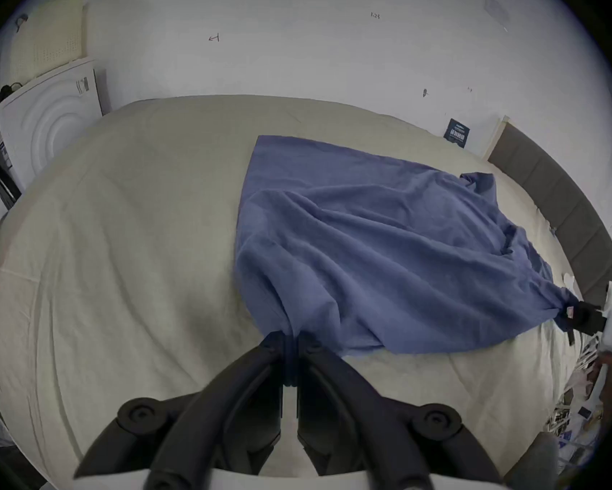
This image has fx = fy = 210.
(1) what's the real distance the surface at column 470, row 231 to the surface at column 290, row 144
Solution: Around 32.7 cm, point to point.
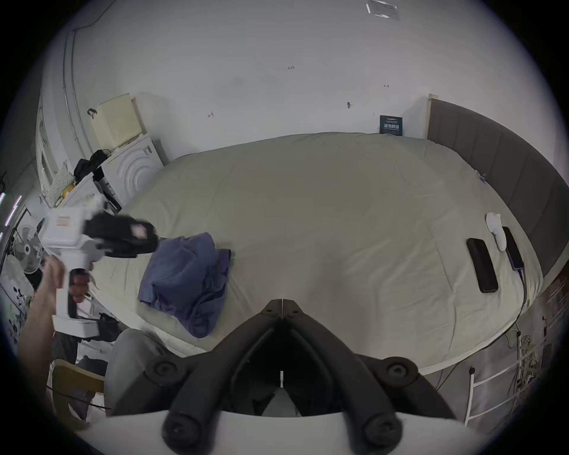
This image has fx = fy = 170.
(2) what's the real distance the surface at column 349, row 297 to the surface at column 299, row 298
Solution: Around 8.5 cm, point to point.
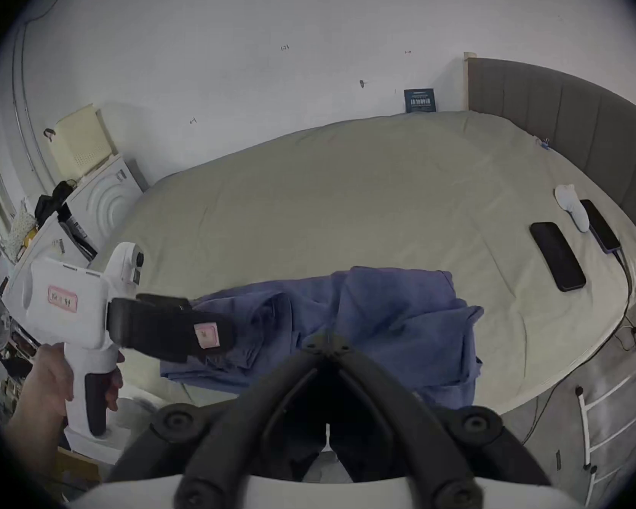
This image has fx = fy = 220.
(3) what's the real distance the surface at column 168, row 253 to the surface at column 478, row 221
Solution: Around 70.8 cm, point to point.
